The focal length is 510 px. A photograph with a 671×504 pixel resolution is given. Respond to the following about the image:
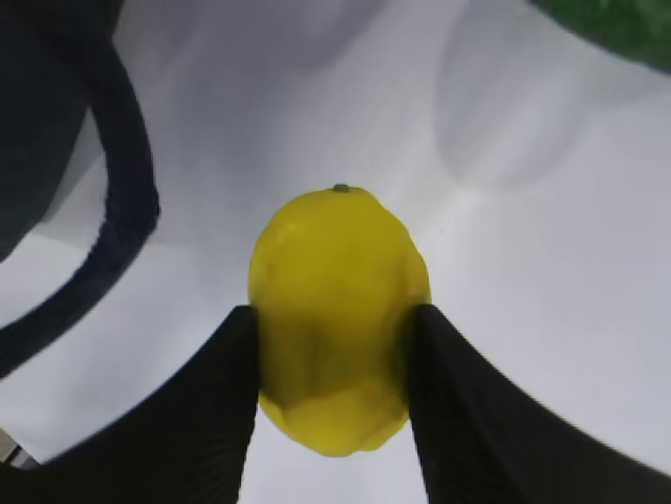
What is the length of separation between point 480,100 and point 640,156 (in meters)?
0.056

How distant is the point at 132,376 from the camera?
0.924 ft

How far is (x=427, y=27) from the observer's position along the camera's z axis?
0.610 feet

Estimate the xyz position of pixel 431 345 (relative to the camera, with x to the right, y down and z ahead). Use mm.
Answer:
(18, 21, 98)

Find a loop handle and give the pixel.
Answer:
[121,210]

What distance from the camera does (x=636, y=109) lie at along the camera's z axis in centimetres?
17.1

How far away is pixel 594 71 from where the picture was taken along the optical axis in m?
0.172

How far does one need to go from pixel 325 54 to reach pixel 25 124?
0.392ft

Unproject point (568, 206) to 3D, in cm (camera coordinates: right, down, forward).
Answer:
(8.3, -1.0, 18.6)

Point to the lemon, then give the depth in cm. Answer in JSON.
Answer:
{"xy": [338, 314], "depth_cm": 10.9}

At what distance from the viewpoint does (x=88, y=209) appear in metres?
0.260

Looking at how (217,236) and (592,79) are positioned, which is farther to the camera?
(217,236)

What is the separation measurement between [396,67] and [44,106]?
5.42 inches

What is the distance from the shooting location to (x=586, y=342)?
0.197 meters

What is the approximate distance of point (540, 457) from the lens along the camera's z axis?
0.212 ft

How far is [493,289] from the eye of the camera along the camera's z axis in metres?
0.203

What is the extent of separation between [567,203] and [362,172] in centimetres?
7.7

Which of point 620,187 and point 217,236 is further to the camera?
point 217,236
